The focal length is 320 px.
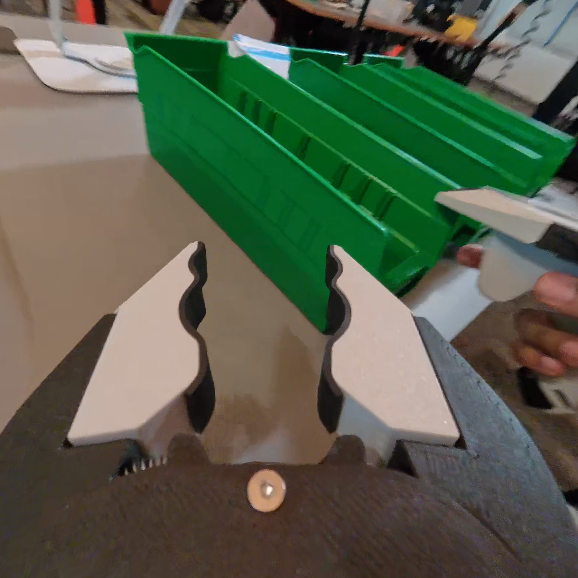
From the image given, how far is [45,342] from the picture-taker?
0.17m

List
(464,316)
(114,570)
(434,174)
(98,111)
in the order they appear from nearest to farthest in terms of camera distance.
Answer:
1. (114,570)
2. (434,174)
3. (464,316)
4. (98,111)

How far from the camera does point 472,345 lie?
1.33 m

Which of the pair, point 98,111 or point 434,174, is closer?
point 434,174

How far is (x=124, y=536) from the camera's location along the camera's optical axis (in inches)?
1.80

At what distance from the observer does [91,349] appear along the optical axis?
0.08 meters

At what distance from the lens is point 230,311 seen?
0.23 metres

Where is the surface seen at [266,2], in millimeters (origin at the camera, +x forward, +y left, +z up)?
(2299, 177, 2182)

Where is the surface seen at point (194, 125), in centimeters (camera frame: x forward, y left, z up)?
(23.8, 7.5, 12.9)

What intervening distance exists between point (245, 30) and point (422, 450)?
10.063 feet

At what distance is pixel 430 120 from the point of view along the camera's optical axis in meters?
0.37

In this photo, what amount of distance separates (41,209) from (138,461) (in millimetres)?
256

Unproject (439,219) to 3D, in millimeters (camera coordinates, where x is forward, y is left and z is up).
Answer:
(227, -105, 50)

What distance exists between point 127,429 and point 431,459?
58 millimetres

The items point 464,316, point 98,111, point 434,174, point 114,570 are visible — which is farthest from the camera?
point 98,111

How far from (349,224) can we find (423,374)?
10.8cm

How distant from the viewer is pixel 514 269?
199 millimetres

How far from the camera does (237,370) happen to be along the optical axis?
0.652ft

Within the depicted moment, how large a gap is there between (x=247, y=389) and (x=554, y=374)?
19.1 cm

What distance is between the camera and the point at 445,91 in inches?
19.00

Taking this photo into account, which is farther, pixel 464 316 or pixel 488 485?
pixel 464 316

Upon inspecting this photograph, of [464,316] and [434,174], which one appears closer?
[434,174]

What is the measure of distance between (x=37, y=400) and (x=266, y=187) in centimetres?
17.3
